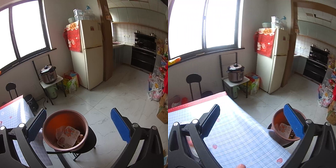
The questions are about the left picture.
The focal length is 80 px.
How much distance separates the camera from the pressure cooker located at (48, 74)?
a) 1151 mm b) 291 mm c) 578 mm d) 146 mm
a)
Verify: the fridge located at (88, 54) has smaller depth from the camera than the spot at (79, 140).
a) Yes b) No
b)
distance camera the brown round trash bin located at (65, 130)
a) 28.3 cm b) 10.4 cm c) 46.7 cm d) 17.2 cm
c)
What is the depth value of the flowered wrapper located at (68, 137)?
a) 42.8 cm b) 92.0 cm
a)
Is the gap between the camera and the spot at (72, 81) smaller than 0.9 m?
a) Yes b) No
b)
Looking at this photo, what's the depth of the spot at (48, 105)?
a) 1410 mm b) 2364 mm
a)
